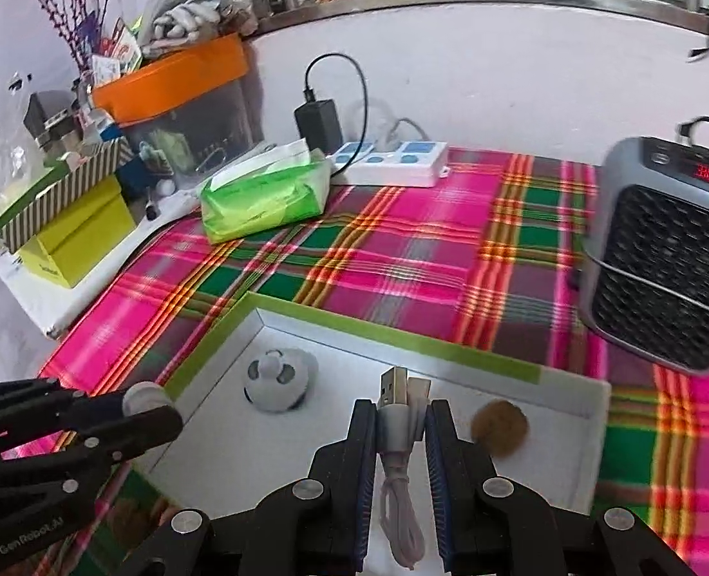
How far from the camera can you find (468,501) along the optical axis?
0.234 ft

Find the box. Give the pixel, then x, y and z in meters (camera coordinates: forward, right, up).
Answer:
(400, 341), at (0.225, 0.026, -0.031)

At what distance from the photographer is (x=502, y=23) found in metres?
0.373

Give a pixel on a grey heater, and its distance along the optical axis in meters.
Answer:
[683,267], 0.151 meters

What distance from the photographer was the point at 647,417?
173 millimetres

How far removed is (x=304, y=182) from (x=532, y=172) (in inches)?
9.96

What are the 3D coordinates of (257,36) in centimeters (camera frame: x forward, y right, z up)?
(55.2, -17.1, 41.9)

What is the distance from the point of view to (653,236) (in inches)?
6.22

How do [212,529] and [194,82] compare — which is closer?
[212,529]

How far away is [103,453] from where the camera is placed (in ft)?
0.438

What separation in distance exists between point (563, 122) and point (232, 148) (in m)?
0.513

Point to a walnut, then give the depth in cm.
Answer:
[501,428], 17.5 cm

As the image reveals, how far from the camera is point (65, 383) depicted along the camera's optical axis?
306 millimetres

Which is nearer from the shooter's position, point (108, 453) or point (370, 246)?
point (108, 453)

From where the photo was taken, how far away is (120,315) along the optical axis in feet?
1.194

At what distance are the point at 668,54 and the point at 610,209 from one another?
326 millimetres

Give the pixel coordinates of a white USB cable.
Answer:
[400, 435]

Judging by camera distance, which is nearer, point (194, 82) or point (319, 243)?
point (319, 243)

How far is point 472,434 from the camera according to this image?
0.186 metres

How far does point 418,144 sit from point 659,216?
0.336m

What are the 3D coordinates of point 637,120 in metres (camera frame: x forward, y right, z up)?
(0.352, 0.328, 0.208)

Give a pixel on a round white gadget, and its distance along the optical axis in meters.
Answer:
(279,380), 0.233 meters
